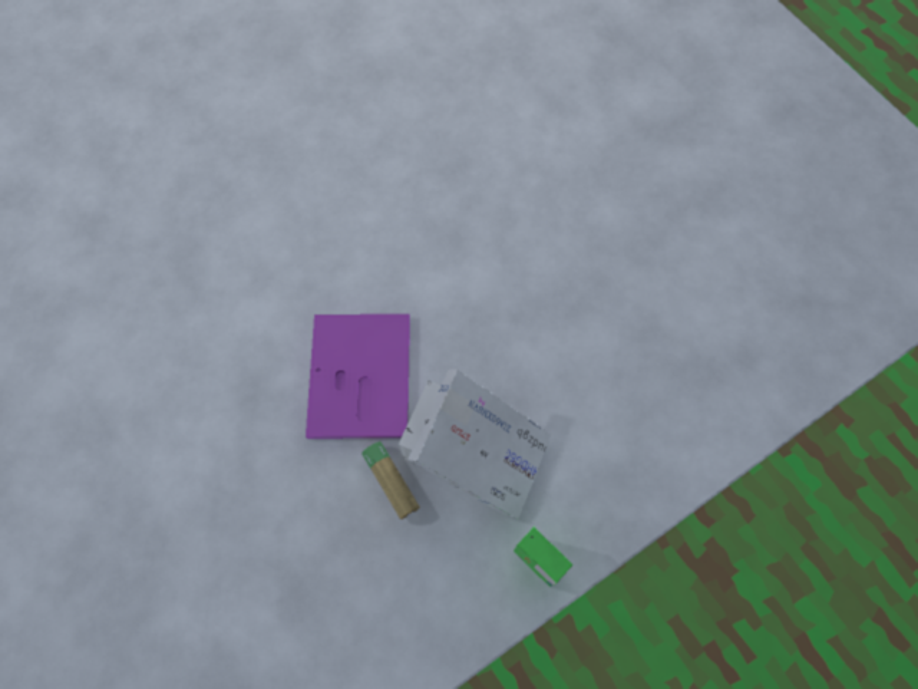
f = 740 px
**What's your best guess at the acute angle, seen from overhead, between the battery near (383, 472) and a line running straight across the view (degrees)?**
58°

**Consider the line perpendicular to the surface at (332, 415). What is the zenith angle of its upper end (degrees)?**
0°

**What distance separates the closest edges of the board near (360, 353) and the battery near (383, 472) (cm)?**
0.6 cm

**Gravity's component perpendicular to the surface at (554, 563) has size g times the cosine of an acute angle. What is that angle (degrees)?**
0°

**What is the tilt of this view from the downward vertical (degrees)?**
21°

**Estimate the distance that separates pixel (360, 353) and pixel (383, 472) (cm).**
12.1 cm

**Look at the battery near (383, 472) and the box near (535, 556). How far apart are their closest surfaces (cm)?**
9.0 cm

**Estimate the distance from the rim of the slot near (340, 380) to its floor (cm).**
0.5 cm

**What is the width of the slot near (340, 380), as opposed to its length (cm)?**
1.0 cm

